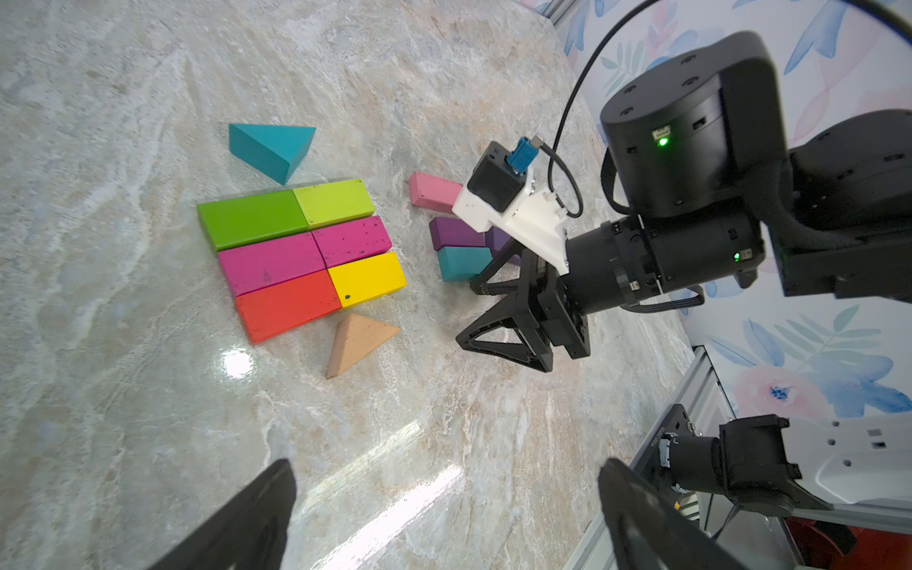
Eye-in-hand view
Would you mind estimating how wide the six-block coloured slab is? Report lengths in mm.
Maybe 29 mm.
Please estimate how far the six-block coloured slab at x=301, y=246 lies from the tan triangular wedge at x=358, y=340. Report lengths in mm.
Roughly 76 mm in a straight line.
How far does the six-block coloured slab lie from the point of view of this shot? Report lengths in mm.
The depth is 230 mm.
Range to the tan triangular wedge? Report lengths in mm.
The tan triangular wedge sits about 221 mm away.
